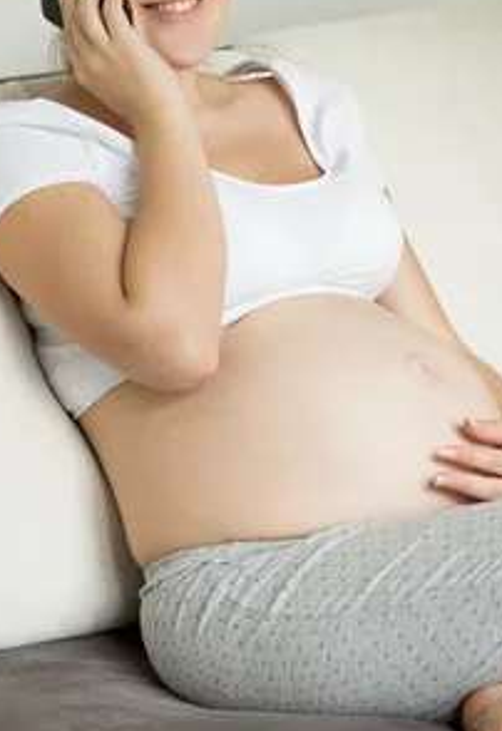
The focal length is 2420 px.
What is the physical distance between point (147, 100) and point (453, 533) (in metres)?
0.49

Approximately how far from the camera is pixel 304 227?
7.33ft

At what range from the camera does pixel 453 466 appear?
214cm

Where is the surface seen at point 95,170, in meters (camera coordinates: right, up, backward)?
(-0.14, 0.17, -2.15)

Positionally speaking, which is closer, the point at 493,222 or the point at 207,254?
the point at 207,254

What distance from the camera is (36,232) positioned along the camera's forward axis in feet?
6.81

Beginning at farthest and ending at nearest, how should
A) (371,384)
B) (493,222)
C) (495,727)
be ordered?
(493,222) → (371,384) → (495,727)

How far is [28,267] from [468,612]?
502 mm

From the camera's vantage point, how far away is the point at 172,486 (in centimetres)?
209

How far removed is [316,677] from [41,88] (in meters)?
0.74

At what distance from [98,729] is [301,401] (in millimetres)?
358

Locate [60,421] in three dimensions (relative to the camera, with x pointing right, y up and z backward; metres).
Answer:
(-0.17, -0.05, -2.19)

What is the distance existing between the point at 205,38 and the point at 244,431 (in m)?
0.42

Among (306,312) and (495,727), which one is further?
(306,312)

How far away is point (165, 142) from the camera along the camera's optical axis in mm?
2103

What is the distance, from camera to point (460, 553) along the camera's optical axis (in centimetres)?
190

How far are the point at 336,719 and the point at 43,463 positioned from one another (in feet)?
1.34

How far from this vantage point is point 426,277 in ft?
8.03

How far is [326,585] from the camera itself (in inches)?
76.0

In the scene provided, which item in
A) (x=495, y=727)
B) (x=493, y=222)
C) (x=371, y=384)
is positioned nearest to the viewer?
(x=495, y=727)

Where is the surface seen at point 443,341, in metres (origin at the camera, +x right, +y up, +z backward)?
(0.19, 0.02, -2.34)

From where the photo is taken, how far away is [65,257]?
2.04 m
